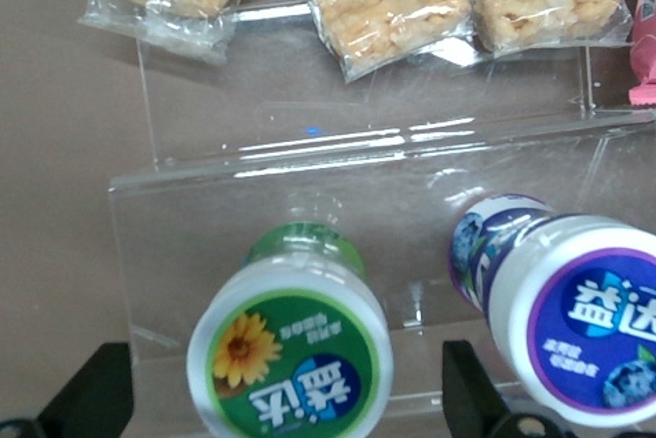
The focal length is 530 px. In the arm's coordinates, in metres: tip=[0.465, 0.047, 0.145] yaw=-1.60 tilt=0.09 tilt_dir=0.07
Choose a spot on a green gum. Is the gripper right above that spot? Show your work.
Green gum: pixel (288, 358)
Spot straight below the gripper: (291, 347)
Error right in the image ≈ 0.000 m
Error up in the image ≈ 0.003 m
Image right, in the arm's axes = (cos(yaw), sin(yaw)) = (cos(-1.60), sin(-1.60)) = (-0.029, -1.000)
Image up, in the arm's axes = (-sin(yaw), cos(yaw)) = (1.000, -0.029)
Move = error right × image right + error up × image up = 0.000 × (-0.029, -1.000) + 0.003 × (1.000, -0.029) = (0.003, 0.000) m
New position = tip + move = (0.465, 0.047) + (0.003, 0.000) = (0.468, 0.047) m
Distance to move = √(0.003² + 0.000²) = 0.003 m
Lined up (within 0.02 m)? 0.003 < 0.02, so yes
